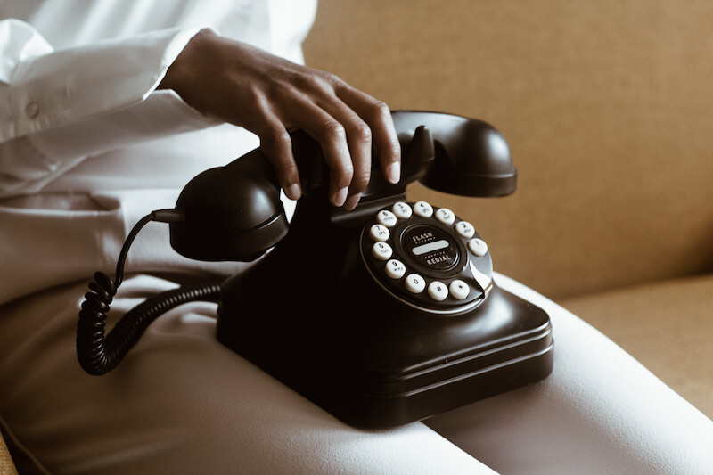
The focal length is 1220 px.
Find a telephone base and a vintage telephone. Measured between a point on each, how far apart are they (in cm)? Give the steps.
Telephone base: at (394, 354), depth ≈ 68.5 cm
Vintage telephone: at (351, 282), depth ≈ 71.7 cm
Difference in the image plane ≈ 4.6 cm
Depth difference = 71.7 - 68.5 = 3.2 cm
Total distance = sqrt(difference in the image plane^2 + depth difference^2) = sqrt(4.6^2 + 3.2^2) = 5.6 cm
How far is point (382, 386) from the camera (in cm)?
67.6
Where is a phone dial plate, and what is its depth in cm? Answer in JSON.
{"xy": [427, 257], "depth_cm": 73.1}
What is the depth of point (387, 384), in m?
0.676
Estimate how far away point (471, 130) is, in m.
0.790
